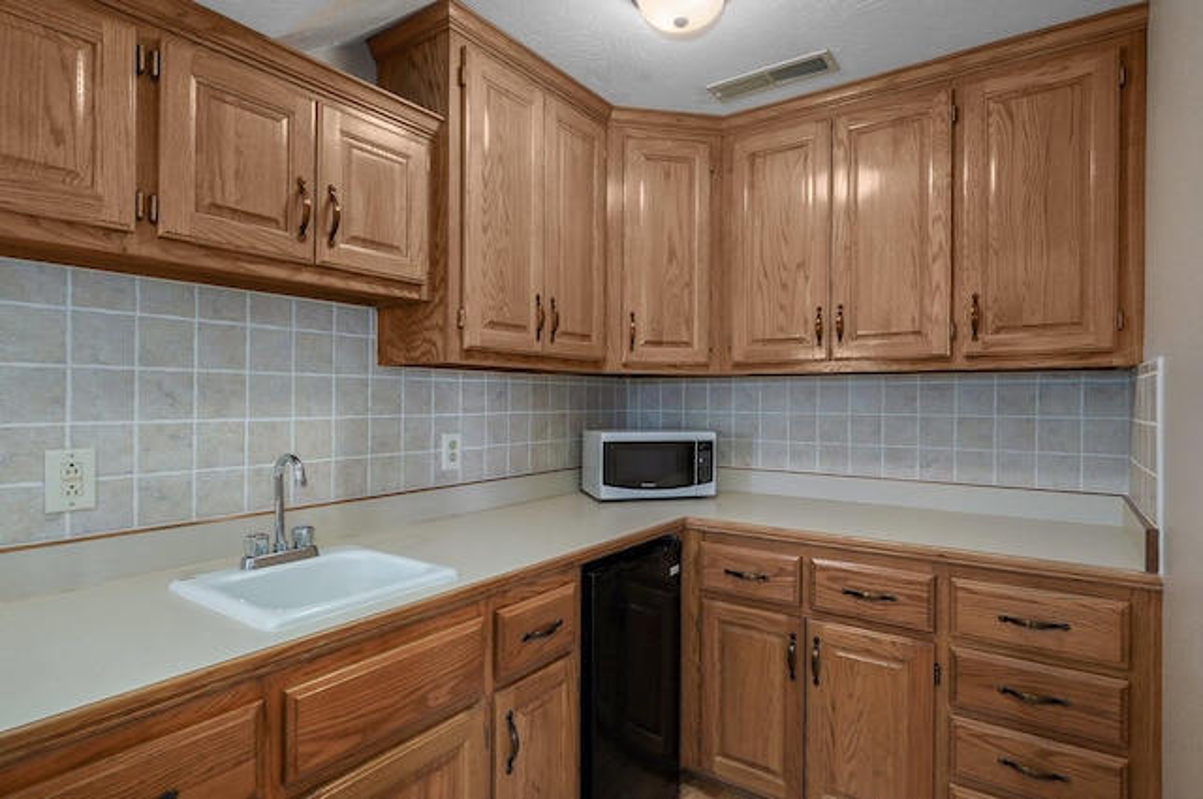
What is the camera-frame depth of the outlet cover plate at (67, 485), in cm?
129.7
